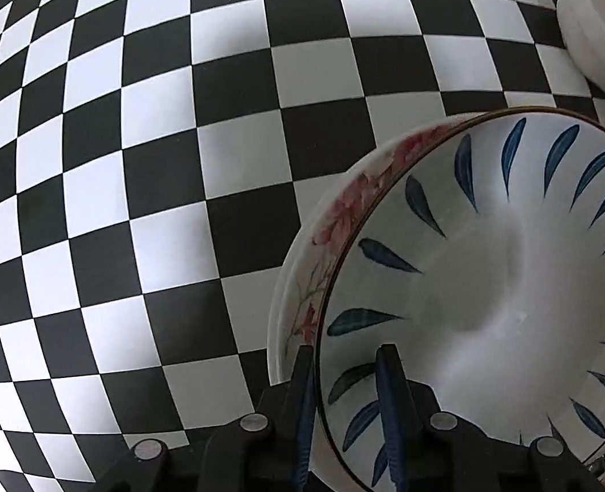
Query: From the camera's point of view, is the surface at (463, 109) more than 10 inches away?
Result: no
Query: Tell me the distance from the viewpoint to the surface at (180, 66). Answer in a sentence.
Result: Measured from the camera, the surface at (180, 66) is 6 inches away.
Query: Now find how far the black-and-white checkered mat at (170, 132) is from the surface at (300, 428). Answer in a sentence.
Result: As the crow flies, the surface at (300, 428) to the black-and-white checkered mat at (170, 132) is 5 inches.
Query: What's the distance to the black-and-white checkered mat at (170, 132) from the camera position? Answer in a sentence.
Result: The depth of the black-and-white checkered mat at (170, 132) is 6 inches.
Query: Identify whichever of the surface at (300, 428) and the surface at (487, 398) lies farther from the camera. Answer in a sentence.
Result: Seen from the camera, of the surface at (300, 428) and the surface at (487, 398) the further one is the surface at (487, 398).
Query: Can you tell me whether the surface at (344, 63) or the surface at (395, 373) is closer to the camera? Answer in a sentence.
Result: Between the surface at (344, 63) and the surface at (395, 373), the one closer to the camera is the surface at (395, 373).
